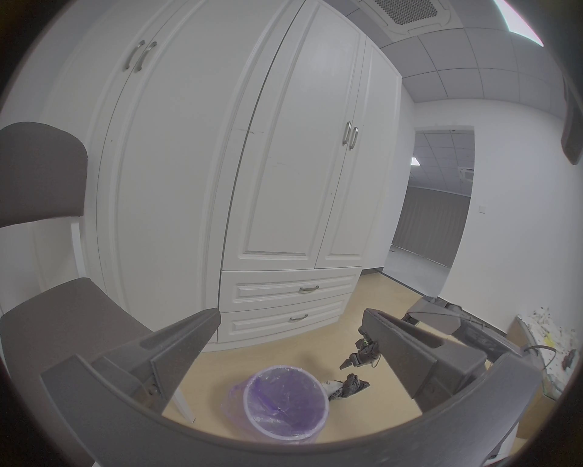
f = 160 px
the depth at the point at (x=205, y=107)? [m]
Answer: 0.320 m
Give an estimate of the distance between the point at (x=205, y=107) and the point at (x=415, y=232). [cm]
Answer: 645.5 cm
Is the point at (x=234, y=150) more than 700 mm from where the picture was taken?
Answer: nope
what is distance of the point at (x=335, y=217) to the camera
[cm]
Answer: 67.0 cm
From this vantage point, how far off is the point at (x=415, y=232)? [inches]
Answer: 186.8 in
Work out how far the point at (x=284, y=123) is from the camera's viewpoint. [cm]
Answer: 44.3 cm
